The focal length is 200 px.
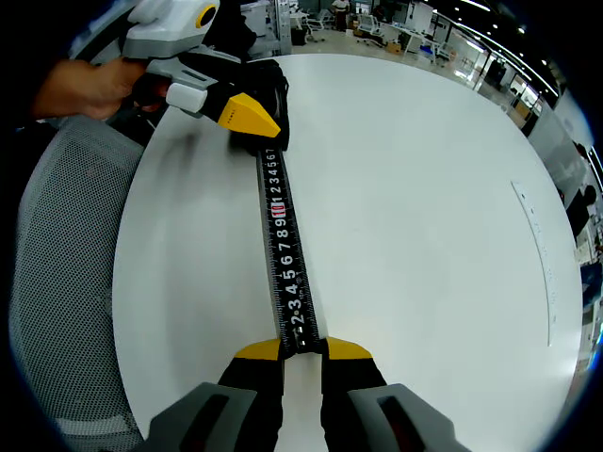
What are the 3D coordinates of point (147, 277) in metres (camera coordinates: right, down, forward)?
(-0.141, 0.034, 0.138)

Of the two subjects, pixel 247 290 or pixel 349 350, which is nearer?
pixel 349 350

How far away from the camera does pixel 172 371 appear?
0.362ft

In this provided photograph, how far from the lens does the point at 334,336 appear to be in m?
0.122

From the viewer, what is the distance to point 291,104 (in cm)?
20.7

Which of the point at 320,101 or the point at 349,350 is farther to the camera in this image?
the point at 320,101

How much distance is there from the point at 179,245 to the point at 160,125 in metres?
0.249

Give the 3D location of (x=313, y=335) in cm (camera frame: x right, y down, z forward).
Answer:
(0.5, 5.4, 10.3)

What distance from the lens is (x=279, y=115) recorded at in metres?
0.156

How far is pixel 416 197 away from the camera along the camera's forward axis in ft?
0.515

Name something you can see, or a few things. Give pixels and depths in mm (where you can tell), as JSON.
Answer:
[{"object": "case", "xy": [270, 79], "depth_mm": 133}, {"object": "numbered blade", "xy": [285, 265], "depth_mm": 121}, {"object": "grey mesh chair", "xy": [57, 283]}]

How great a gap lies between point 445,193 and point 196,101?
9.47 inches

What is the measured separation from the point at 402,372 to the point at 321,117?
258 mm

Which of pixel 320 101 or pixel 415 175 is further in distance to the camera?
pixel 320 101

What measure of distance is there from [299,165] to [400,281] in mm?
129

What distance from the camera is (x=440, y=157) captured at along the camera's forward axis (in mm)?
176

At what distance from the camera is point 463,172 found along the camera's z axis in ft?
0.555

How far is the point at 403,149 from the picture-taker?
178 millimetres
